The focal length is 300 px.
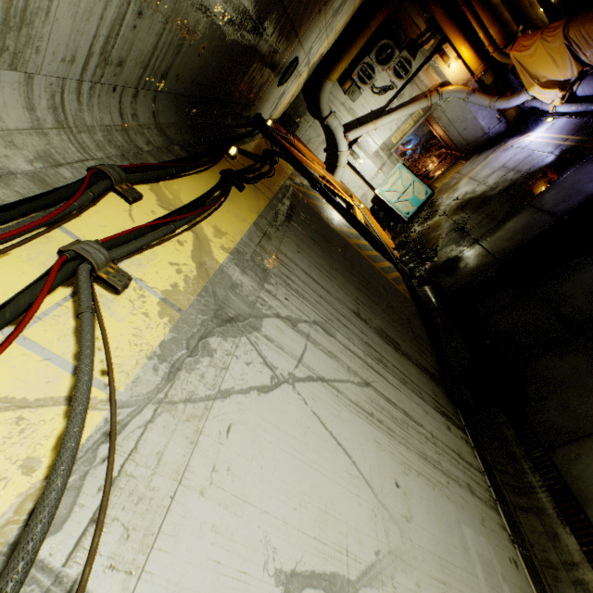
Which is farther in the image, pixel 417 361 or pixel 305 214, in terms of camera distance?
pixel 305 214

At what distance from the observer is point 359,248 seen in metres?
7.54

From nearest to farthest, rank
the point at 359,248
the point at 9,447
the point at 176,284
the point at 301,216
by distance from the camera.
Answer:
the point at 9,447 → the point at 176,284 → the point at 301,216 → the point at 359,248

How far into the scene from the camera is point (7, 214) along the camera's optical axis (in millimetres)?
1650

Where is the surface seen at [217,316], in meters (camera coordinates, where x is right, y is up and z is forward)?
(-0.64, -0.16, 2.40)

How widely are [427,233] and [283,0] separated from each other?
29.1 feet

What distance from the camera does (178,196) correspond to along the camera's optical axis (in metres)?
3.13

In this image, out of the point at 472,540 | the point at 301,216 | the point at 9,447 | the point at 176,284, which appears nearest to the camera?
the point at 9,447

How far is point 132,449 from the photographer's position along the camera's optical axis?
1418mm

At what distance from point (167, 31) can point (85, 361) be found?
3.28 m

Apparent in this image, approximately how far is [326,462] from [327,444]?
0.15 m

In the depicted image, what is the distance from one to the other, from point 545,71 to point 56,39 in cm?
1300

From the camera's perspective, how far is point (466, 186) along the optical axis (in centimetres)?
1143

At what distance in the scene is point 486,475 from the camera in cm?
401

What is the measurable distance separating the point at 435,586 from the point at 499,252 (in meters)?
7.85

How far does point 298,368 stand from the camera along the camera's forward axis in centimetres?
271

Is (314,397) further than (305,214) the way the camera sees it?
No

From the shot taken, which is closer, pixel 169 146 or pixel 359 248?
pixel 169 146

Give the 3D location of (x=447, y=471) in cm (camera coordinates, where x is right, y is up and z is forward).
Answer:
(174, -201, 341)

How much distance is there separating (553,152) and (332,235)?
7.71 metres

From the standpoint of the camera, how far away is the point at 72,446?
1.17m

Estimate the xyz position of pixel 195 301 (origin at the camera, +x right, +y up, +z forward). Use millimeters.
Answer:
(-793, -40, 2338)

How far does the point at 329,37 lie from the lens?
9836 millimetres
